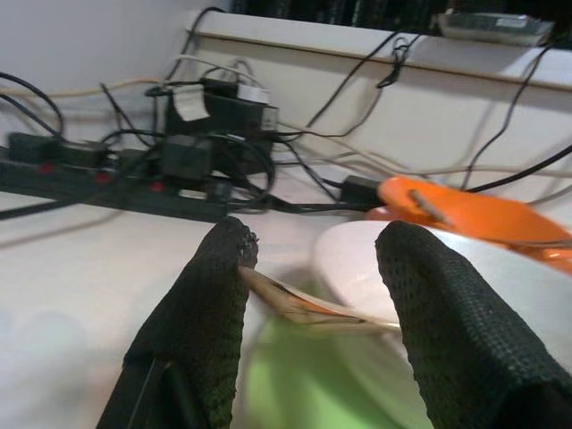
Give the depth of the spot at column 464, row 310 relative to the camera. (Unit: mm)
Estimated at 62mm.
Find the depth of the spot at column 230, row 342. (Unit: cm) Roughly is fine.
7cm.
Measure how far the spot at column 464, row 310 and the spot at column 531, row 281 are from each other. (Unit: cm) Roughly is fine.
It comes to 18cm.
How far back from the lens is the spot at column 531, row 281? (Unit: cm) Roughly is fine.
It's about 21cm away.
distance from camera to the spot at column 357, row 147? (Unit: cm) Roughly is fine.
Somewhere near 57cm.
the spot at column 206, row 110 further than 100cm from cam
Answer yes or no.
no
